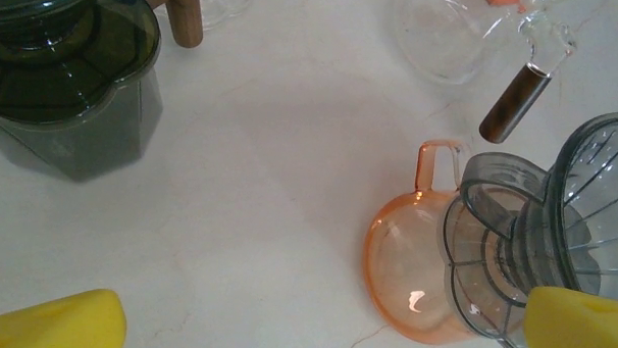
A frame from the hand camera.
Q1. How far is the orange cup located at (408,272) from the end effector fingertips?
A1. approximately 8.2 in

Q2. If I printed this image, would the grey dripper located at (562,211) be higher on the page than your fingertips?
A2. yes

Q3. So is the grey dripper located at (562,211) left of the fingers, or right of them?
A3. right

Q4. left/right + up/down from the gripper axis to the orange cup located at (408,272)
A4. 2.5 in to the right, then 4.9 in down

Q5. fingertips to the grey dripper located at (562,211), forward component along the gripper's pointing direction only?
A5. approximately 1.8 in

